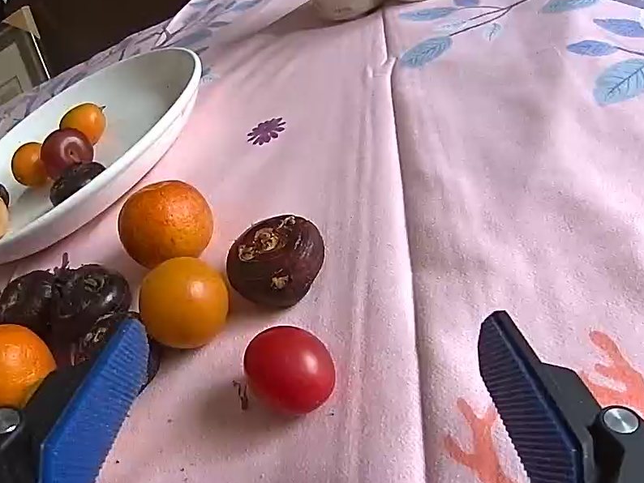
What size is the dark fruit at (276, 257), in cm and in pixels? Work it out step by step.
True size ≈ 3.9 cm
Opposite edges: (251, 300), (300, 217)
Size in the image = √((300 − 251)² + (300 − 217)²) = 96 px
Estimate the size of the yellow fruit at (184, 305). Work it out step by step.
True size ≈ 3.6 cm
Opposite edges: (184, 257), (184, 348)
Size in the image = 348 − 257 = 91 px
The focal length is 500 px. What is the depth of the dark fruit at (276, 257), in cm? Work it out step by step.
Depth = focal length × true size / size in the image = 500 × 3.9 / 96 = 20.3 cm
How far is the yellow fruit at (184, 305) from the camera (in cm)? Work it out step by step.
Depth = focal length × true size / size in the image = 500 × 3.6 / 91 = 19.8 cm
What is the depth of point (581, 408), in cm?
7.3
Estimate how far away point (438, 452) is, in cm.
12.9
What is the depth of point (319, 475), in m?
0.14
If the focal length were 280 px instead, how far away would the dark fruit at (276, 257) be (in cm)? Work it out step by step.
Depth = focal length × true size / size in the image = 280 × 3.9 / 96 = 11.4 cm
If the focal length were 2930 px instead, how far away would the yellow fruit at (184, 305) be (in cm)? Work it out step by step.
Depth = focal length × true size / size in the image = 2930 × 3.6 / 91 = 115.9 cm
